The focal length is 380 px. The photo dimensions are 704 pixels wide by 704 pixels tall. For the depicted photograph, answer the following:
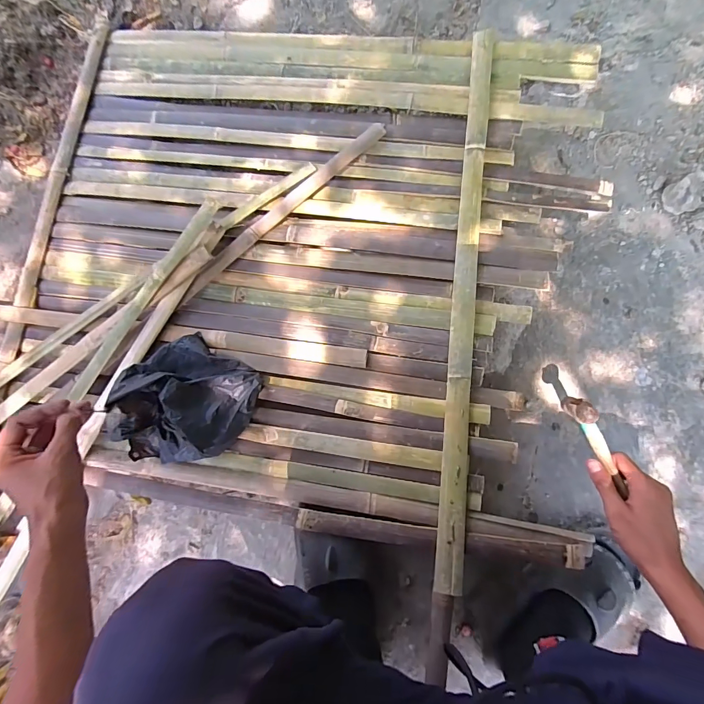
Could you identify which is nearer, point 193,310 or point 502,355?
point 502,355

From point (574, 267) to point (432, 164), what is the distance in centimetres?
33.4

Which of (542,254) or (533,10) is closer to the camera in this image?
(542,254)

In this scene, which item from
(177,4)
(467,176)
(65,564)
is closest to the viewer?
(65,564)

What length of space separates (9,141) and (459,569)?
47.26 inches

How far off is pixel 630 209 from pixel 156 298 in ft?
2.92

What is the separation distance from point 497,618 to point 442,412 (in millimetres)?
354

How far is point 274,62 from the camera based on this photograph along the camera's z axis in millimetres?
739

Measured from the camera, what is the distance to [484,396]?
0.59 meters

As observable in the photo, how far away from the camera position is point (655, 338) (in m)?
0.66

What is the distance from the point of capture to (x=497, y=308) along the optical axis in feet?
1.96

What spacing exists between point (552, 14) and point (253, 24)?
68.1 centimetres

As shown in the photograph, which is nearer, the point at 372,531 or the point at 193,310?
the point at 372,531

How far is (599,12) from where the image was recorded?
0.79 meters

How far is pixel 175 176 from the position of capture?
749 millimetres

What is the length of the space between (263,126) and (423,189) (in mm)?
341

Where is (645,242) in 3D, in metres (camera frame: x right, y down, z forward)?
(0.564, -0.211, 0.677)

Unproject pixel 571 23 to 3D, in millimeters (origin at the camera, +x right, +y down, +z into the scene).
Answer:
(498, -742, 793)

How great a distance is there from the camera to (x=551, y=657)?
0.50 meters

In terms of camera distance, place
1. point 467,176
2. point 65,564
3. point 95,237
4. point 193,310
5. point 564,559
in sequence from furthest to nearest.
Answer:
point 95,237 → point 193,310 → point 467,176 → point 564,559 → point 65,564

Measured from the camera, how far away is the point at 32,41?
2.774ft

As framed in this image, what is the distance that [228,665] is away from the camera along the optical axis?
274mm

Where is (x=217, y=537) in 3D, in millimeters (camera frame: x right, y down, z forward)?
(-234, 328, 698)
